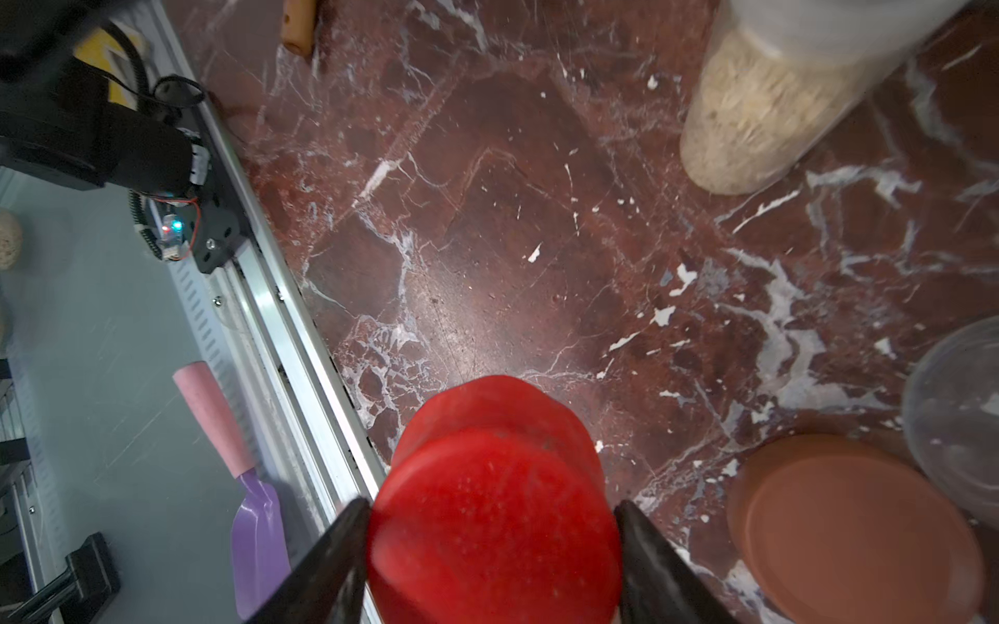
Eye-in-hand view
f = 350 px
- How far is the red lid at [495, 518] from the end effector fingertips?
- 2.4 centimetres
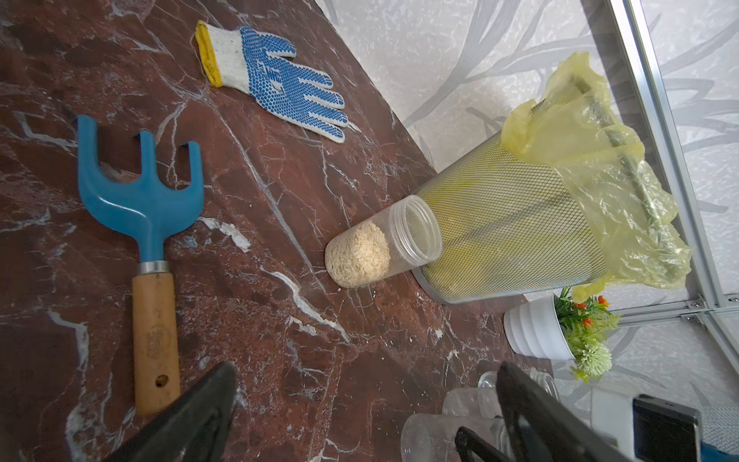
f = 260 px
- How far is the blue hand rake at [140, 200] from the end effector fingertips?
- 19.6 centimetres
